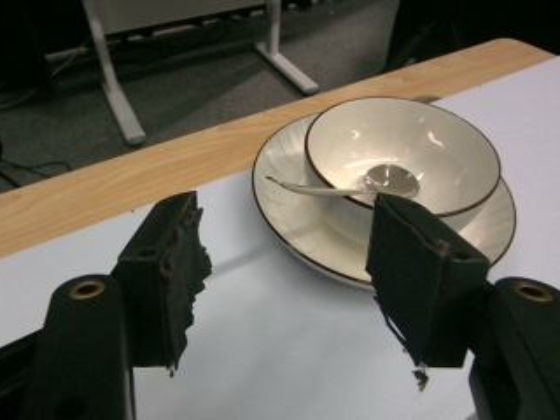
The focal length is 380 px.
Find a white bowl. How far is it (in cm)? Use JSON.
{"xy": [371, 132], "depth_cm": 27.3}
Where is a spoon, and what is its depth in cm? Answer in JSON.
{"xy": [387, 179], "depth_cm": 27.1}
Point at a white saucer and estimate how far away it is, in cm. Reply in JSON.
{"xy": [326, 249], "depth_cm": 25.8}
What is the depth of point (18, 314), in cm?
23.7
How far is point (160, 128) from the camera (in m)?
1.422
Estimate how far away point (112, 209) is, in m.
0.323
